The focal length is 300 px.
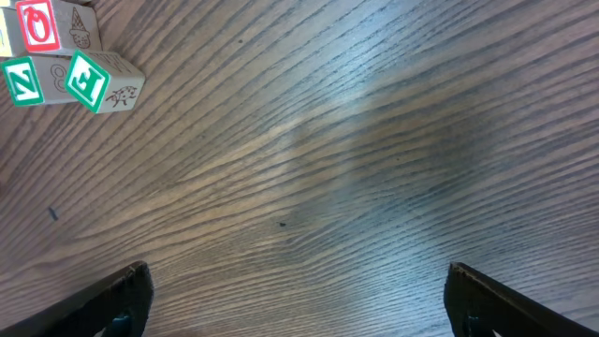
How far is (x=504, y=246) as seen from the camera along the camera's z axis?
17.6cm

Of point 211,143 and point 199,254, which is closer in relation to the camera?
point 211,143

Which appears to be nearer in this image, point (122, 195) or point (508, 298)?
point (508, 298)

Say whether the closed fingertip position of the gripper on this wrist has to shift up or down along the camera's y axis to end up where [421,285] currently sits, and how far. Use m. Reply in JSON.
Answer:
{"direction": "down", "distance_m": 0.042}

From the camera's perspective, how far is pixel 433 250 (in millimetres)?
188

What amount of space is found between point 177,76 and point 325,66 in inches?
3.98

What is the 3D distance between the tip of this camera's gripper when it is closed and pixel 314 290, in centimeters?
13.8

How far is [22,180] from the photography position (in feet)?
0.908

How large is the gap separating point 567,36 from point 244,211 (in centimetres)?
20.5

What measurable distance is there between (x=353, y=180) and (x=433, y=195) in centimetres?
4.8

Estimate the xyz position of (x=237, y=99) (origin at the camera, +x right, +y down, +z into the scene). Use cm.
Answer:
(-3.9, -4.4, 19.6)

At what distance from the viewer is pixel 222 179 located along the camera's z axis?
21.6 cm

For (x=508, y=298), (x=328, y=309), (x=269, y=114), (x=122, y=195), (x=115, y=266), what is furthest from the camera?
(x=115, y=266)

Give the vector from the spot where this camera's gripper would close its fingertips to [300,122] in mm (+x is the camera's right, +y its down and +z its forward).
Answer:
(3, -63, 94)

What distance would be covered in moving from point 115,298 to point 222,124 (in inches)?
5.60

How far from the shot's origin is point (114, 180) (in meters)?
0.245

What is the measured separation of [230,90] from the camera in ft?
0.643

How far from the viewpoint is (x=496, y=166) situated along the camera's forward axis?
0.166 metres

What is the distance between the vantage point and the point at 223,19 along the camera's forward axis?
18.5cm

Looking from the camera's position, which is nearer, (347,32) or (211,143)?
(347,32)

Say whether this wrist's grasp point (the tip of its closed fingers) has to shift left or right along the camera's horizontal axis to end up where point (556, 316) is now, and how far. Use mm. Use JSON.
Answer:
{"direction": "right", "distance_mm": 53}

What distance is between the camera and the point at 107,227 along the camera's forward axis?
263mm

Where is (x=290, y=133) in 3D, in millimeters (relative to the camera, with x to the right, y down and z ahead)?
(-4, -21, 193)

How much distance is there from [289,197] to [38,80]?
0.185 m

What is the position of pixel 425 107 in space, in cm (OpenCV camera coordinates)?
(7.1, -3.3, 16.8)

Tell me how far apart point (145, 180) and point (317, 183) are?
0.137 metres

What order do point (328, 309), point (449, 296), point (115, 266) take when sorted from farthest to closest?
point (115, 266) > point (328, 309) > point (449, 296)
